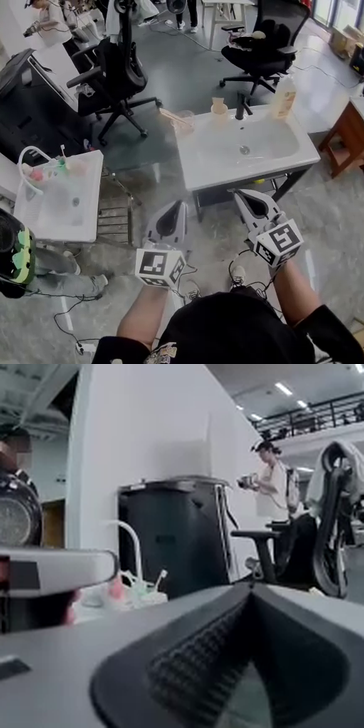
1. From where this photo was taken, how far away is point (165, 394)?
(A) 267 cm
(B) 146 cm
A
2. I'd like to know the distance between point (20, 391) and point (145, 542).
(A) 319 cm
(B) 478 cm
A
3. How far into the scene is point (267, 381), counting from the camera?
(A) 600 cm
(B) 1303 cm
A
